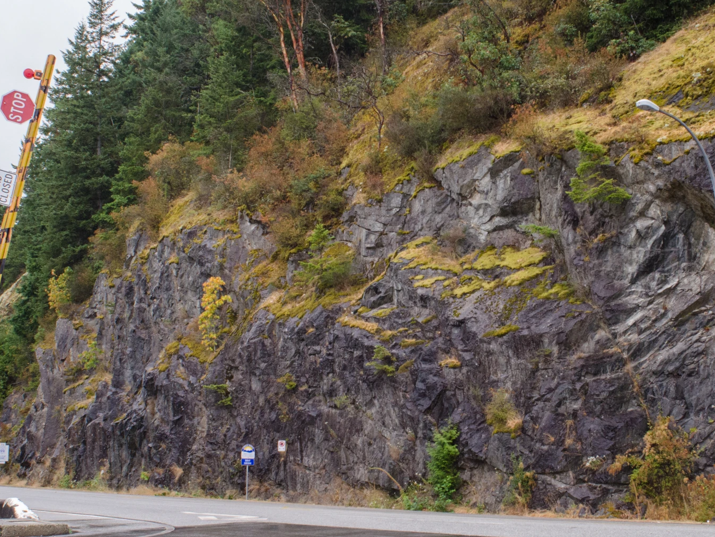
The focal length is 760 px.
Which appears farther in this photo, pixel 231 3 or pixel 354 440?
pixel 231 3

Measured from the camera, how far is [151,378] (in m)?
37.7

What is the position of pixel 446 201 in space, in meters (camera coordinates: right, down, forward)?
(3.09, -2.31, 26.23)

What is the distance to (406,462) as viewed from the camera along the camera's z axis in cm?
2307

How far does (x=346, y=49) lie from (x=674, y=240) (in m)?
26.2

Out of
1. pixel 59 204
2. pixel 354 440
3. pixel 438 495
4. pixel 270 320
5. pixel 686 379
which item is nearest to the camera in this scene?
pixel 686 379

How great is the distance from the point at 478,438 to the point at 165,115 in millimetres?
36311

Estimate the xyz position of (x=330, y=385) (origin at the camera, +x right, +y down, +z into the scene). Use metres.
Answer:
(-0.87, 4.03, 26.54)

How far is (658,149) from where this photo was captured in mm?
19389

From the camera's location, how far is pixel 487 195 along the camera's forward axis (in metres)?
24.4

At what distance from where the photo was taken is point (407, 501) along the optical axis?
72.0 feet

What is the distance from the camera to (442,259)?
25121mm

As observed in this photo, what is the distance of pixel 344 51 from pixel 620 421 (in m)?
28.4

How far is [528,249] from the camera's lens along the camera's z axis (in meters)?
23.1

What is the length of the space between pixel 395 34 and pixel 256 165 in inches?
394

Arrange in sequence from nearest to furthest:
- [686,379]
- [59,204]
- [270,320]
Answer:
[686,379]
[270,320]
[59,204]

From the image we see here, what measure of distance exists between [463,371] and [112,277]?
31.2 metres

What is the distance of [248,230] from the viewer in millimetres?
35597

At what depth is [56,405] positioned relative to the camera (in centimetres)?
4816

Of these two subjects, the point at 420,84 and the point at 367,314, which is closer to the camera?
the point at 367,314

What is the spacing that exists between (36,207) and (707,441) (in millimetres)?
60820

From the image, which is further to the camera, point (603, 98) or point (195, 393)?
point (195, 393)

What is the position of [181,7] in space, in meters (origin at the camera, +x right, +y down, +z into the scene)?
(-10.41, -15.56, 47.04)
